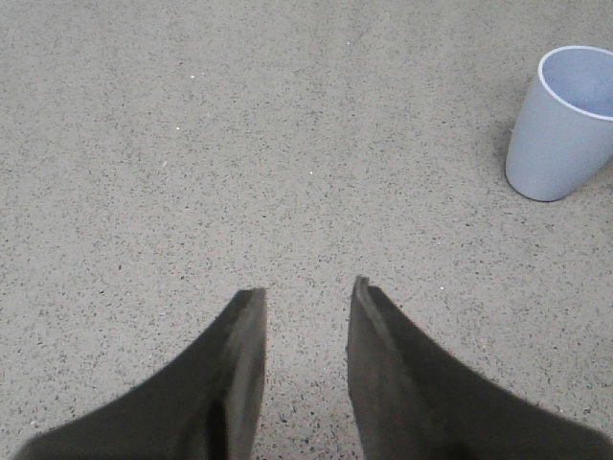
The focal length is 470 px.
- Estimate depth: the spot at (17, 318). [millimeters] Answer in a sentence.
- Looking through the camera, the spot at (17, 318) is about 329 millimeters away.
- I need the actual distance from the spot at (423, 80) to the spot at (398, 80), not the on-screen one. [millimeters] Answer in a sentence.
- The distance of the spot at (423, 80) from the spot at (398, 80) is about 26 millimeters.
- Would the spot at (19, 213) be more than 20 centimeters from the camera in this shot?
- Yes
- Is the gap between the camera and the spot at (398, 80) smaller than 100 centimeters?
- Yes
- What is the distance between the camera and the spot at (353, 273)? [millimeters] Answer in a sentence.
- The spot at (353, 273) sits 352 millimeters from the camera.
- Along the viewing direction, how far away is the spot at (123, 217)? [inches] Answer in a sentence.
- From the lens, the spot at (123, 217) is about 15.0 inches away.
